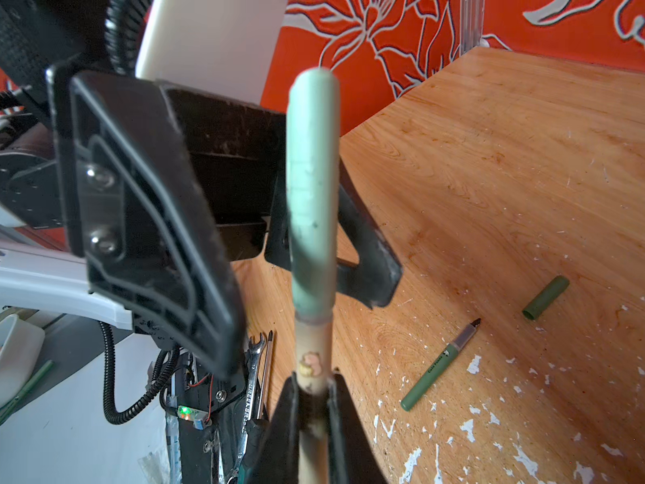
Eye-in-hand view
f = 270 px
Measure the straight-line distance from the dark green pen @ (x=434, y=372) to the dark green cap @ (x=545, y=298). 5.4 inches.
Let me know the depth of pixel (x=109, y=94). 2.8 inches.
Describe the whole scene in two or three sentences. A slim pen-like object with a pale mint-green top and a beige lower part stands upright in the foreground, held by dark gripper fingers, with another black gripper and a white robot arm behind it. On a worn wooden tabletop to the right lie an uncapped green pen and a separate dark green cap. Behind the table is a red-orange surface with a white floral line design, and some metal tools are visible at the lower left.
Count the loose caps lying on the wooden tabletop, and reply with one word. One
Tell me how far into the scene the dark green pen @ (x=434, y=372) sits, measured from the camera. 11.4 inches.
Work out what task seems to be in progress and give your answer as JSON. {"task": "handling pens and their caps", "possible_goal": "putting caps on pens or taking them off"}
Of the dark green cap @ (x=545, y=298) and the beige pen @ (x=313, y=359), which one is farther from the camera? The dark green cap.
